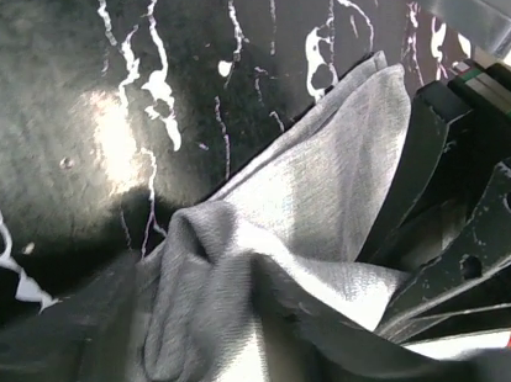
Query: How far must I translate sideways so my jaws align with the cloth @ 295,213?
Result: 4.1 centimetres right
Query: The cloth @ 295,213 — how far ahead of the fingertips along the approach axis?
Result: 5.0 centimetres
